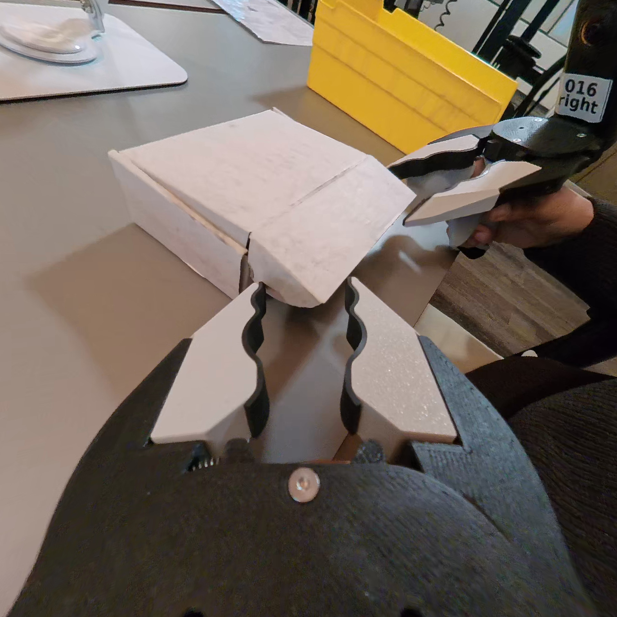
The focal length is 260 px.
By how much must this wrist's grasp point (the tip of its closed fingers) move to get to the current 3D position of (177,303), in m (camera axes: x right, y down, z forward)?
(-0.088, 0.011, 0.020)

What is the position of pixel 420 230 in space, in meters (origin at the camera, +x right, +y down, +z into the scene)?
(0.133, -0.092, 0.308)

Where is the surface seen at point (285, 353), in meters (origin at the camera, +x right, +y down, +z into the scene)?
(-0.016, 0.031, 0.179)

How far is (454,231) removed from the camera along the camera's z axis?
0.219 m

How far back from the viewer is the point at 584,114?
0.198 metres

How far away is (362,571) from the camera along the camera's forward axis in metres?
0.040

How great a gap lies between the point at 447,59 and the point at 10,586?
0.724 m

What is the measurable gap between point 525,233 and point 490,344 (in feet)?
4.262

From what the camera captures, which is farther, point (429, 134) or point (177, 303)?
point (429, 134)

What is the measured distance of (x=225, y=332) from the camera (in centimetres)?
9.5

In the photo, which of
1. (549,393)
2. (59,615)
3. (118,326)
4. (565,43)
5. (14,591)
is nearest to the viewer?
(59,615)

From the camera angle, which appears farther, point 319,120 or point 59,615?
point 319,120

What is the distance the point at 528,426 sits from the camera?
0.205m

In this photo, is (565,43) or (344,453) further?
(565,43)

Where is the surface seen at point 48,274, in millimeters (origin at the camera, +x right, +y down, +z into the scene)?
(-158, -20, 158)

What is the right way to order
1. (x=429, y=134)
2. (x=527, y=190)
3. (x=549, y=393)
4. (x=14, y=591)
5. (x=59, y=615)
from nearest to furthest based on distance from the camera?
(x=59, y=615) < (x=14, y=591) < (x=527, y=190) < (x=549, y=393) < (x=429, y=134)

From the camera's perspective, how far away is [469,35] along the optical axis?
4.790 meters

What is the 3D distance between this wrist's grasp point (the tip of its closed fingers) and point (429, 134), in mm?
358

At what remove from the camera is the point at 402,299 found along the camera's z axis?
24.0cm

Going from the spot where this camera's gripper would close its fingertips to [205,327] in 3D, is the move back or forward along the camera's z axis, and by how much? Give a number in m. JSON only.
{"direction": "back", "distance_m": 0.055}

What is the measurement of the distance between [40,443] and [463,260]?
1.899m

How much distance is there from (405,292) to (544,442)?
0.150m

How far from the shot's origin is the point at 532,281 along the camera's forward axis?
1.748m

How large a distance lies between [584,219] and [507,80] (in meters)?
0.346

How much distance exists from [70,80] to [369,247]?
332mm

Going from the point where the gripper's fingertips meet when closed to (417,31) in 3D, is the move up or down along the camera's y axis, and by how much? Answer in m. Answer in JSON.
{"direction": "up", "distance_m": 0.459}

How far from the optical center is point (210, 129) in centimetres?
18.4
